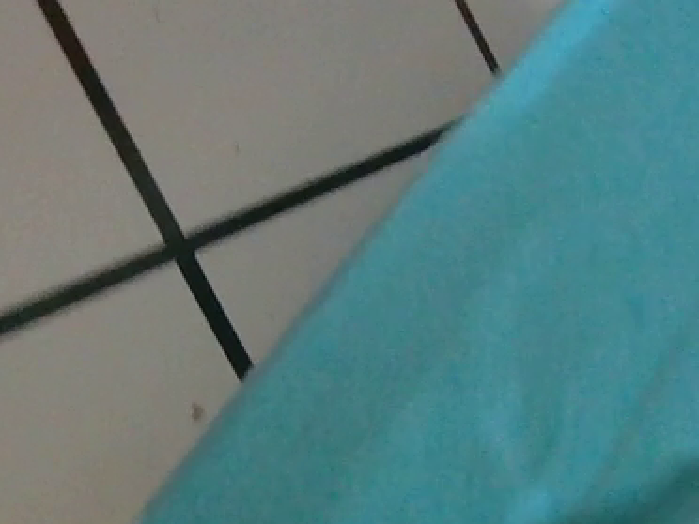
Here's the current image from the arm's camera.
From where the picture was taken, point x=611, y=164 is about one hundred sixty-nine millimetres away.
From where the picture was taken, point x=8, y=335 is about one hundred twenty-two millimetres away.
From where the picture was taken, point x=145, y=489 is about one hundred twenty-six millimetres away.
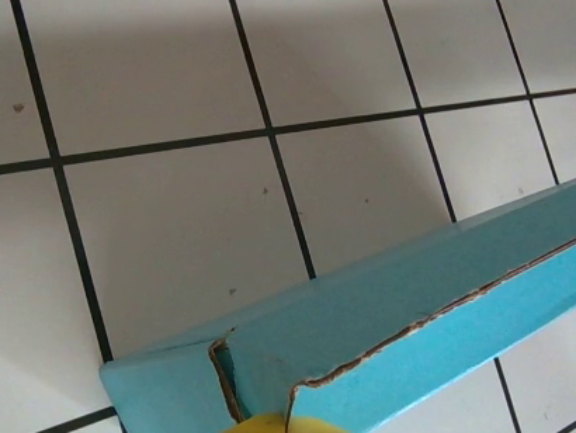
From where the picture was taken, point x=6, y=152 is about two hundred twelve millimetres away.
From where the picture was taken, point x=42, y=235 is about two hundred eleven millimetres away.
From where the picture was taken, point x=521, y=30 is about three hundred eighty-five millimetres away.
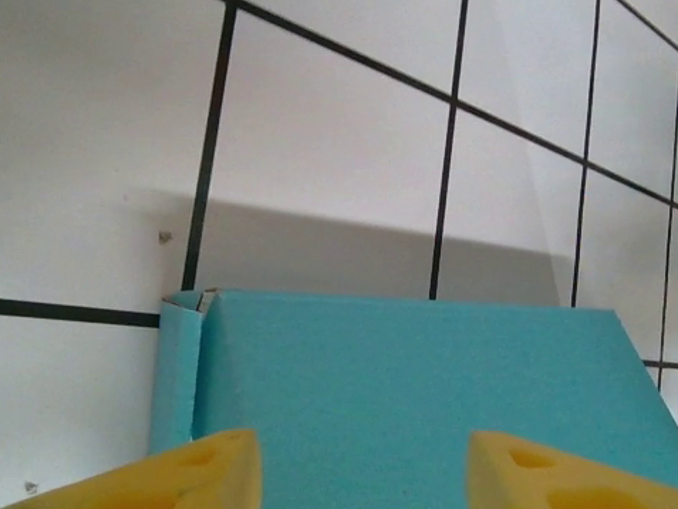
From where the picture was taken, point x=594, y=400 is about two hundred eighteen millimetres away.
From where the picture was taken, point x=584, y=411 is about two hundred eleven millimetres away.
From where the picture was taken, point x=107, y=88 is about one hundred fifty-three millimetres away.
